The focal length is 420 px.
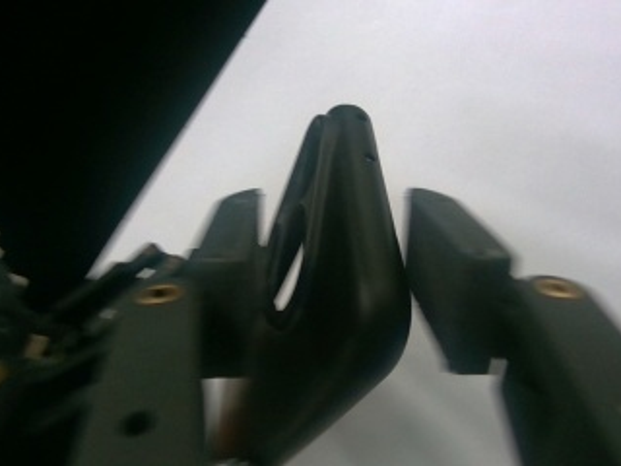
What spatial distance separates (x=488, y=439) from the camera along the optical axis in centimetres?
18.2

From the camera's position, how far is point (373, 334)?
79 millimetres

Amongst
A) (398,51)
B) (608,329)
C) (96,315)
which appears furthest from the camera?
(398,51)

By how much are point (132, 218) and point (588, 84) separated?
1.455ft

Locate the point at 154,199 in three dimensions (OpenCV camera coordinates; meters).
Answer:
(-0.175, -0.038, 0.469)

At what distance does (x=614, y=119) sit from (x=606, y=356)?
0.632 feet

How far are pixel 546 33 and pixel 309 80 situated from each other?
191 millimetres

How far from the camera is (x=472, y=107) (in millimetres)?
257

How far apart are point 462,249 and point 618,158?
16.8 centimetres

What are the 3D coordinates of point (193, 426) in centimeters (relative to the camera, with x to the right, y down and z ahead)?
(-1.3, 2.2, 4.8)

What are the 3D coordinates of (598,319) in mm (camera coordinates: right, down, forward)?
(46, 14, 68)

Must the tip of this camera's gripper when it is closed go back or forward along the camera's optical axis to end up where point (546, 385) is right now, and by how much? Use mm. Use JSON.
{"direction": "back", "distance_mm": 51}

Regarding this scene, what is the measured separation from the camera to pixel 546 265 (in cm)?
19.6

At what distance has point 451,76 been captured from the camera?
27.6cm

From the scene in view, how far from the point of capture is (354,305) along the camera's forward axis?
80 mm

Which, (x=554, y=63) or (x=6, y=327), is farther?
(x=554, y=63)

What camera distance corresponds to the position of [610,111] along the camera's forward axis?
0.206 m

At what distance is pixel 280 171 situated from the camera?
34.7 cm

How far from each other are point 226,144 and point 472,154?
9.95 inches

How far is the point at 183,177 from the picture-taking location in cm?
44.7

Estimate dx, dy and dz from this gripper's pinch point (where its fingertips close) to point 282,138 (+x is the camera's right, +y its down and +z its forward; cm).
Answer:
(-3.1, -8.8, 25.1)

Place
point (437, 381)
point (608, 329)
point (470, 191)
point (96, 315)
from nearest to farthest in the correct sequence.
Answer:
point (608, 329) → point (96, 315) → point (437, 381) → point (470, 191)

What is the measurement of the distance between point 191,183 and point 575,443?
1.366 ft

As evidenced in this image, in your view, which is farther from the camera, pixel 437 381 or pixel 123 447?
pixel 437 381

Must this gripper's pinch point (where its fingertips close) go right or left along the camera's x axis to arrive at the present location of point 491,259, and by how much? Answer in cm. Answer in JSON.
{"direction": "right", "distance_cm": 2.5}

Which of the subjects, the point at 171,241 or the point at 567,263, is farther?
the point at 171,241

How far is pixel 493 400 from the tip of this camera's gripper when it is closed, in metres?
0.124
